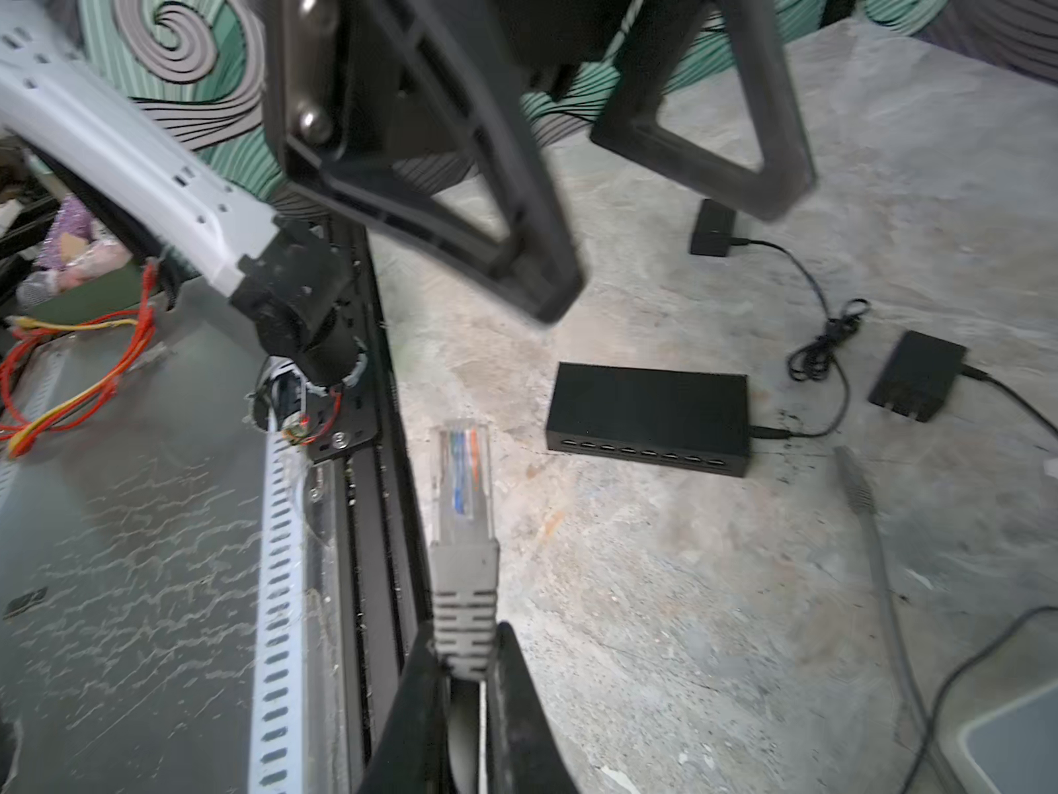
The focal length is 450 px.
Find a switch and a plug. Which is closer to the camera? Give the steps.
Switch: at (646, 405), depth: about 33.7 cm
Plug: at (463, 474), depth: about 8.5 cm
Depths: 8.5 < 33.7
Answer: plug
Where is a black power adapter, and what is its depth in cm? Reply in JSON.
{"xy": [917, 374], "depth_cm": 29.8}
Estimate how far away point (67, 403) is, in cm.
52.8
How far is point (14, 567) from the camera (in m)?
0.45
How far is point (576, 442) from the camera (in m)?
0.34
